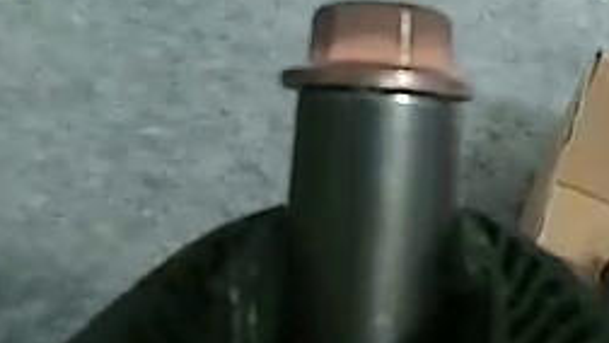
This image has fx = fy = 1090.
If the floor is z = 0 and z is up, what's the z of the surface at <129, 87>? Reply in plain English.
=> It's 0.0 inches up.
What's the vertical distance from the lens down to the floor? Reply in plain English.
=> The camera is at 8.2 inches.
